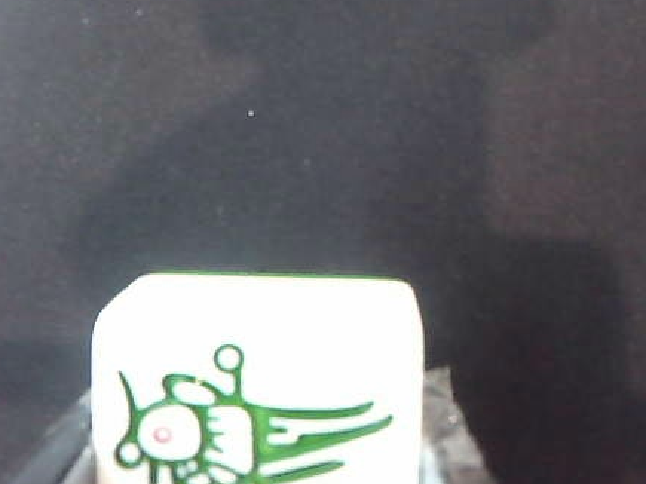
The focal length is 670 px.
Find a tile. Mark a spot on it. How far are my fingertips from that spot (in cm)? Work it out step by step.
Where the fingertips would meet: at (263, 416), depth ≈ 9.5 cm
Tile: at (254, 389), depth ≈ 8.8 cm
Ahead = object depth − fingertip depth = 8.8 − 9.5 = -0.7 cm
Right of the fingertips ≈ 0.0 cm
Down from the fingertips ≈ -0.6 cm
Distance = √(ahead² + right² + down²) = √((-0.7)² + 0.0² + (-0.6)²) = 0.9 cm
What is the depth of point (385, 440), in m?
0.086
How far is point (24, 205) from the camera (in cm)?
17.2
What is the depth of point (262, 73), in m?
0.168
